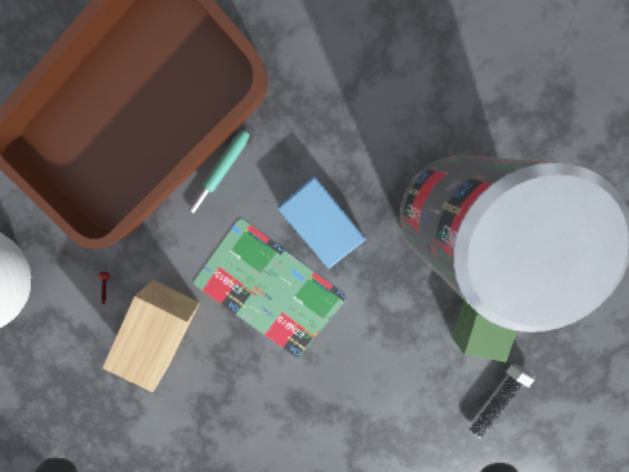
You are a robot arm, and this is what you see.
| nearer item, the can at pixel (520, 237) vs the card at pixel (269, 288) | can |
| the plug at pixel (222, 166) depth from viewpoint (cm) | 30.3 |
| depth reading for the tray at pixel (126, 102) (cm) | 30.0 |
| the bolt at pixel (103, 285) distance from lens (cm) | 31.7 |
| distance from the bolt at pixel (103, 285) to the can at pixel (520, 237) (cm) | 24.6 |
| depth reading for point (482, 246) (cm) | 19.8 |
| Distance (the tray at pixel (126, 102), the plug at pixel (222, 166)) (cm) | 6.7 |
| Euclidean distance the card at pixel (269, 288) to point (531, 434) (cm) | 20.5 |
